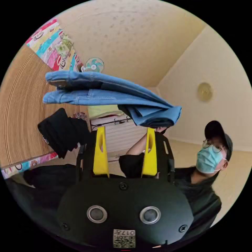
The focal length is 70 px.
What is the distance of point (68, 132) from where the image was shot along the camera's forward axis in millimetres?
515

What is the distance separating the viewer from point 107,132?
2.346m

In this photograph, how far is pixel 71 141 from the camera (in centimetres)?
54.6

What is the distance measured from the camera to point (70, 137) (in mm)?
537

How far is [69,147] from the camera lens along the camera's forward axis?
1.754 feet
